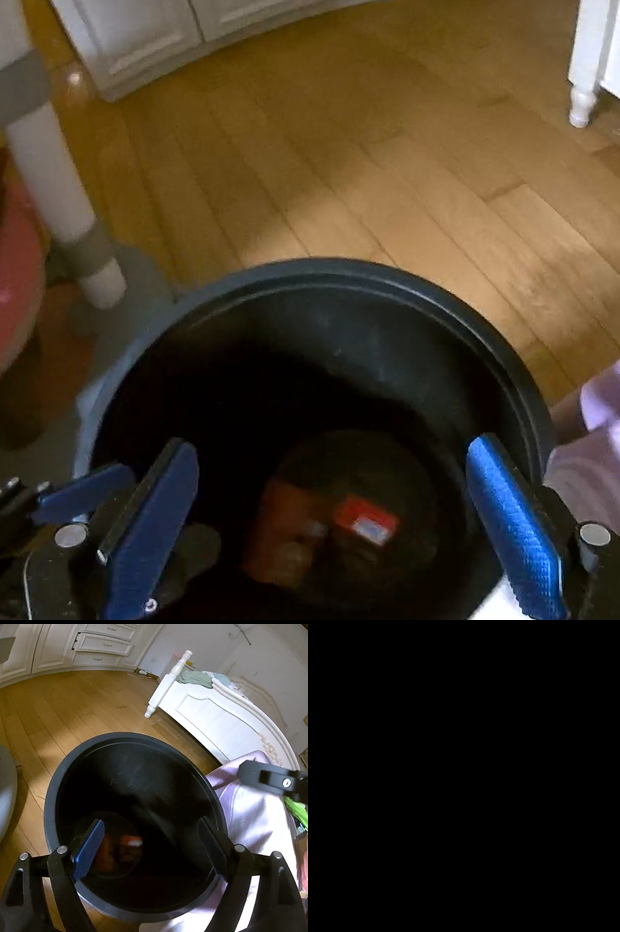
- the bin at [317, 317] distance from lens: 31 centimeters.
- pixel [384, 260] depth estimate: 80 centimeters.
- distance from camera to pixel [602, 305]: 68 centimeters.
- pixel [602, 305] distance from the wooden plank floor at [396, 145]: 58 centimeters.
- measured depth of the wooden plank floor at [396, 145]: 98 centimeters.
